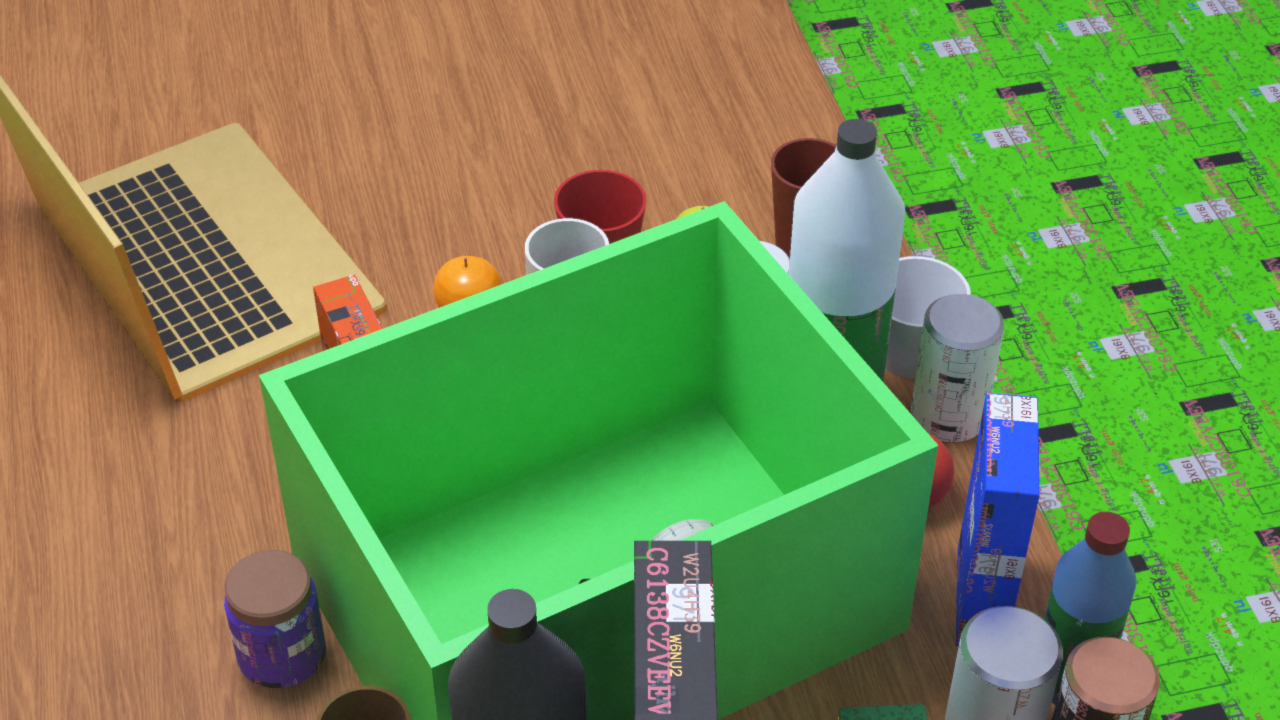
The camera sees the jar at pixel (274,619) at a depth of 5 feet.
From the camera, the laptop at pixel (192,250) is more distant than pixel (541,311) by 1 foot.
In camera coordinates, the can at pixel (956,366) has a depth of 6 feet.
Given pixel (5,103) and the box at pixel (998,507), the farther one from the lens is pixel (5,103).
The image puts pixel (1114,332) at a depth of 9 feet.
